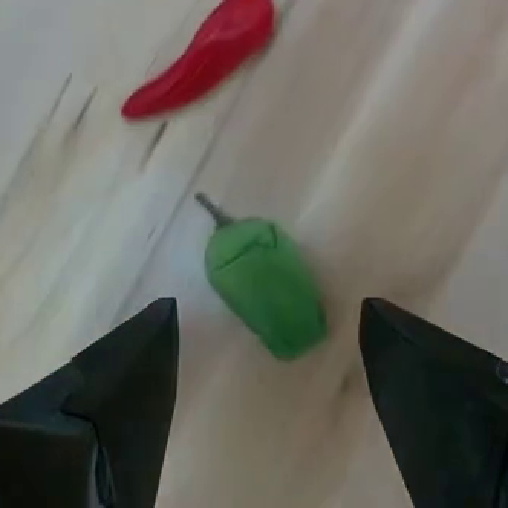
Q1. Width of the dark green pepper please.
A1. 0.023 metres

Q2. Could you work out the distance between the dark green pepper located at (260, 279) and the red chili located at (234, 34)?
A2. 0.072 metres

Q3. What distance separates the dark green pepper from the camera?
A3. 0.122 metres

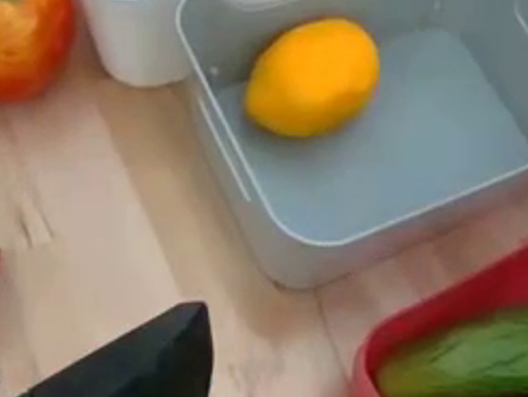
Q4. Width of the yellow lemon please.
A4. 0.073 metres

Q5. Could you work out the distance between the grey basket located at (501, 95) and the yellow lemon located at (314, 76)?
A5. 0.133 metres

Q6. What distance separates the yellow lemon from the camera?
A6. 0.348 metres

